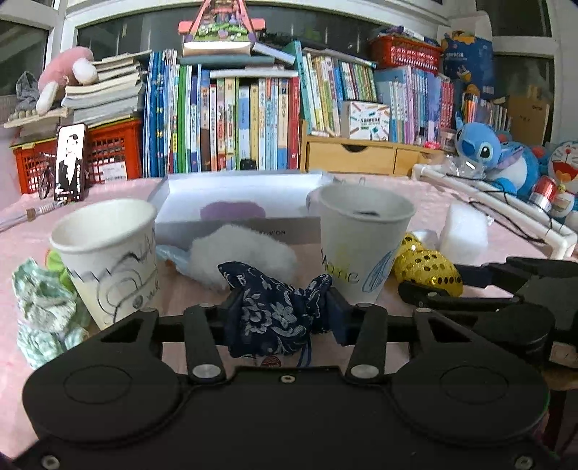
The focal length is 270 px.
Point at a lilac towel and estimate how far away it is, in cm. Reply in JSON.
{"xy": [223, 211], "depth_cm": 30.7}
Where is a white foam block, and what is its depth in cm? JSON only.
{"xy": [464, 234], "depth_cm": 22.9}
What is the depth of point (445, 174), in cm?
53.7
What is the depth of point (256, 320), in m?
0.128
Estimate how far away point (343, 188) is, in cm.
22.1
